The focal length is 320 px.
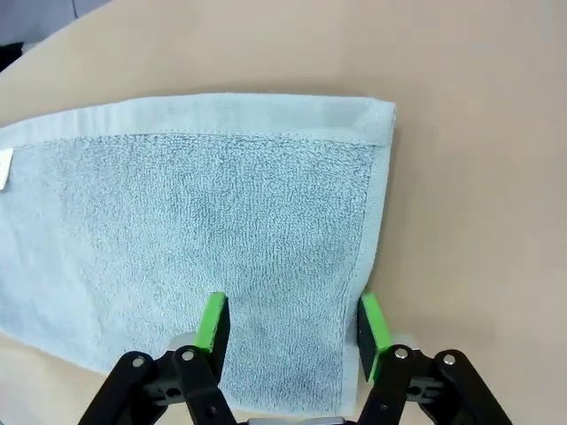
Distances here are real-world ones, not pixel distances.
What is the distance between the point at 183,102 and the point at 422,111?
0.364 ft

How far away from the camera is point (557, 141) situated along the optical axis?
0.370 ft

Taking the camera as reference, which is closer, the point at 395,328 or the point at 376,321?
the point at 376,321

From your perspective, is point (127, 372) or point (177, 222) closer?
point (127, 372)

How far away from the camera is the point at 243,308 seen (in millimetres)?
162

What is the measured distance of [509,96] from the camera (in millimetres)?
114

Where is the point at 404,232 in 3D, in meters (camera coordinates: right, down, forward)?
(0.055, 0.006, 0.141)

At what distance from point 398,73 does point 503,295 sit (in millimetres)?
124

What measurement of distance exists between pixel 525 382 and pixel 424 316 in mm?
105

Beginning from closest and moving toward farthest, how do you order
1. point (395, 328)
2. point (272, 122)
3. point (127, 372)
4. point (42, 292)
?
1. point (127, 372)
2. point (272, 122)
3. point (395, 328)
4. point (42, 292)

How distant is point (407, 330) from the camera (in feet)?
0.506

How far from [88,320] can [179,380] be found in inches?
6.53

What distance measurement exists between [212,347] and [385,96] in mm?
122

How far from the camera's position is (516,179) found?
0.123m

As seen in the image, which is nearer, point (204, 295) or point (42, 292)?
point (204, 295)

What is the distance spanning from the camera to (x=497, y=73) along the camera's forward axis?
11.3 cm

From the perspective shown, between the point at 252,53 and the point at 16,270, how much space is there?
0.267 m

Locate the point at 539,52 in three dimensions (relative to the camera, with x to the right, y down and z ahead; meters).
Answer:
(0.123, -0.081, 0.103)

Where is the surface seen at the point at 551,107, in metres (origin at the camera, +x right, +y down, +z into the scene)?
(0.129, -0.054, 0.109)

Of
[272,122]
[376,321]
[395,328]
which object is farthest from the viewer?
[395,328]

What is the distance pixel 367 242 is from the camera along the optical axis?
140 millimetres

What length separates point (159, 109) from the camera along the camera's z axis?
14.7 cm

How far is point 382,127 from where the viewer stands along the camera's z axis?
12.5 centimetres
